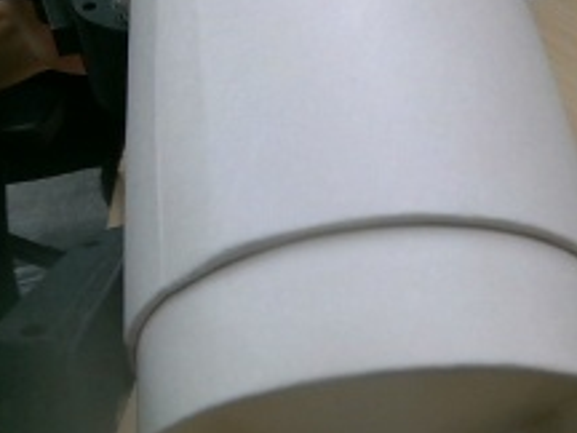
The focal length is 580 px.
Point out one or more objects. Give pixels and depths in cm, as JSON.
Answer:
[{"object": "cup", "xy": [353, 199], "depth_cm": 5.9}]

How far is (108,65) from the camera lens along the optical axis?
0.388 ft

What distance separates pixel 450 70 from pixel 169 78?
0.035m

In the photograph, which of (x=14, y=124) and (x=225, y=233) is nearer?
(x=225, y=233)

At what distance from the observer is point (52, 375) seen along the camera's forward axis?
0.216ft

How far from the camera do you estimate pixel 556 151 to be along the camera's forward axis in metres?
0.073

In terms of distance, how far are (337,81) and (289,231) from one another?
0.019 meters

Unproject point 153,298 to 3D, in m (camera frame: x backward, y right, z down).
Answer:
(-0.064, -0.015, 0.009)

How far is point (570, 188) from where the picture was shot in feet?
0.231

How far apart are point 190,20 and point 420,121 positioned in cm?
3.4

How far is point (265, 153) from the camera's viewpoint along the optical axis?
0.063 metres

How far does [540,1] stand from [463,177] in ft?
1.709

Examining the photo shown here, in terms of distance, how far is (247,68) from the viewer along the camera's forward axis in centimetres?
6.8

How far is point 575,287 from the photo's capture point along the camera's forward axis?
0.209 feet

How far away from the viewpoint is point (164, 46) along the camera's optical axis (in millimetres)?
79

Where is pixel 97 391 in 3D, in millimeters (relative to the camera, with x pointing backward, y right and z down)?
(-73, -24, 22)
